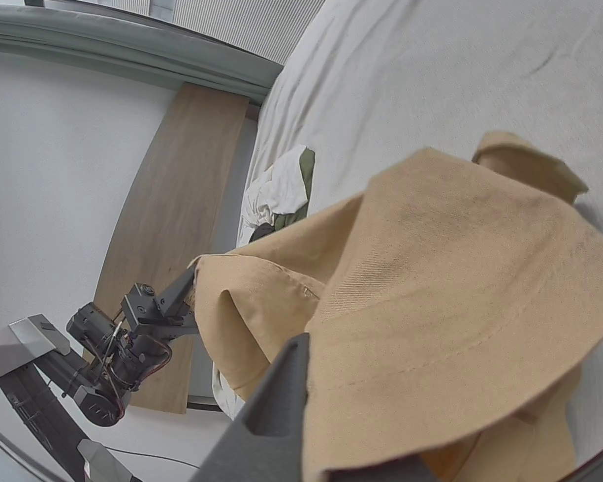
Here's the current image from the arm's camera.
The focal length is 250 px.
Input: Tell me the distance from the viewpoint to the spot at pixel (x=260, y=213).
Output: 59.6 cm
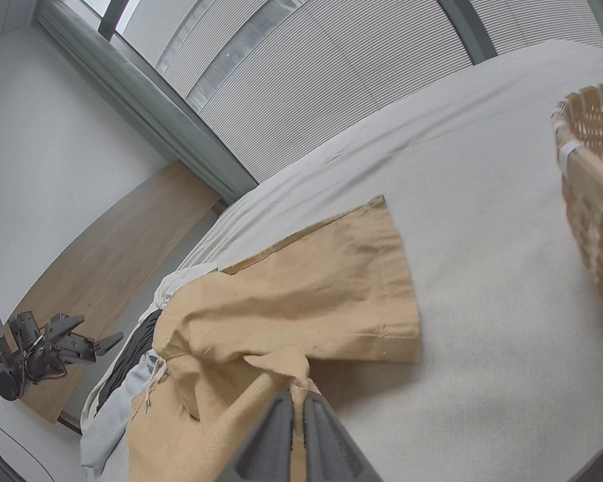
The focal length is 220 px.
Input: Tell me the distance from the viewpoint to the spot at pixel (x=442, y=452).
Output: 6.7 cm
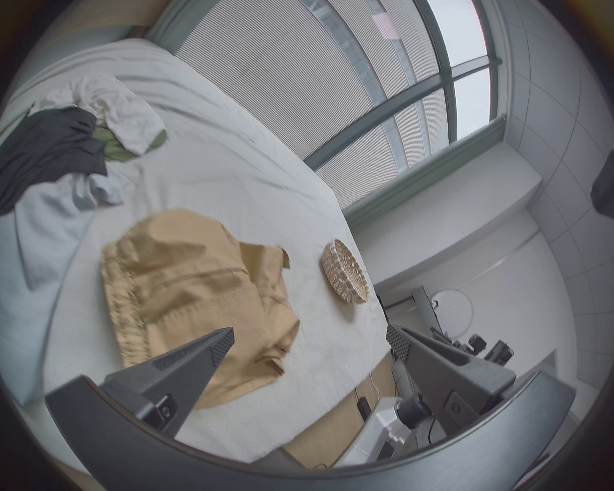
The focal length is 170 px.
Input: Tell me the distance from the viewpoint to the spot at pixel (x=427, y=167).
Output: 146.8 cm
